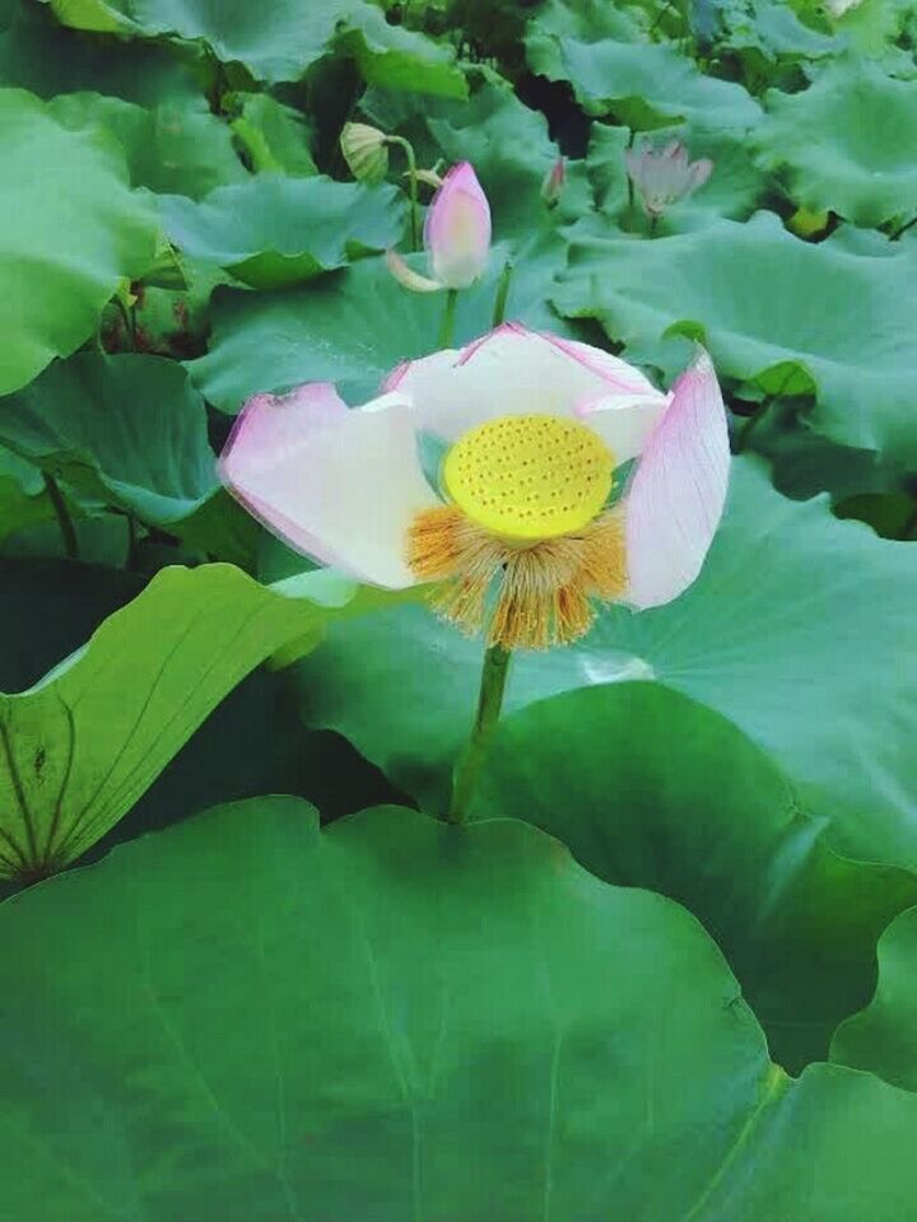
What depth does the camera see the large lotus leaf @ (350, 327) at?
About 140.2 cm.
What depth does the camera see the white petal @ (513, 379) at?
About 75.6 cm.
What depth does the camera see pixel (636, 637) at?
About 107.1 cm.
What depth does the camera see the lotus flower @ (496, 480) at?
About 73.4 cm.
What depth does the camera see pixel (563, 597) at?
About 74.6 cm.
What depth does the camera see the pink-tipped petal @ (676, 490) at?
About 68.2 cm.
